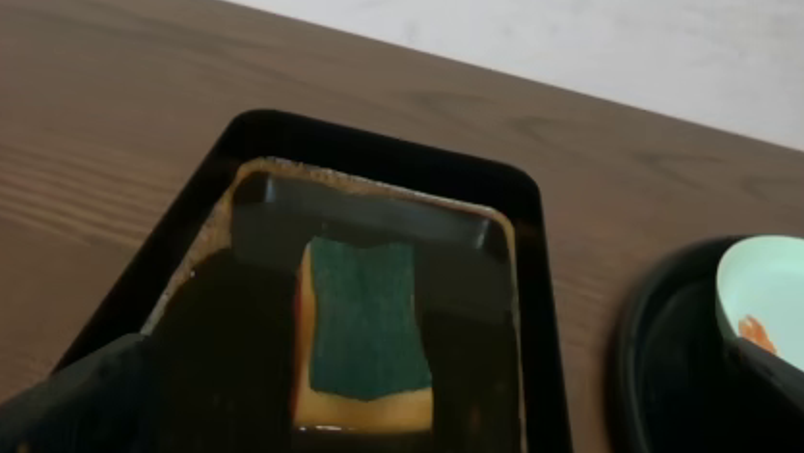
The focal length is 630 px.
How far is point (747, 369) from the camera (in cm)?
8.5
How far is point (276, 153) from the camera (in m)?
0.38
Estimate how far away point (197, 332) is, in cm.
27.7
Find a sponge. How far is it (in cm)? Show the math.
Location: (363, 386)
Edge pixels: (297, 335), (419, 335)
Span in pixels = 419 - 297 = 122 px
Actual span ≈ 5.3 cm
Depth = focal length * actual span / span in pixels = 630 * 5.3 / 122 = 27.4 cm
